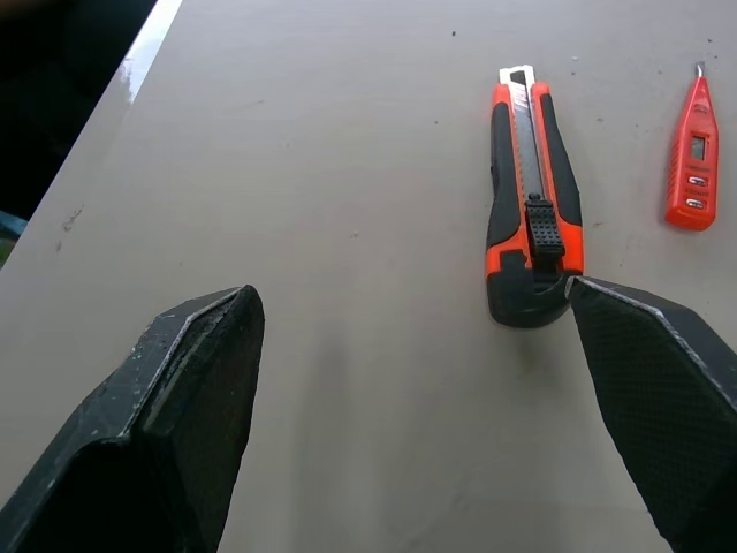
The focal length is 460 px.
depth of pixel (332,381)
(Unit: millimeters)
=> 157
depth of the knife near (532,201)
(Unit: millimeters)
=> 170
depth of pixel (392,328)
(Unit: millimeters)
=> 165
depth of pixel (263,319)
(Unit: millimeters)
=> 101
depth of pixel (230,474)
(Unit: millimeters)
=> 76
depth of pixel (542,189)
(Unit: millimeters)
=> 176
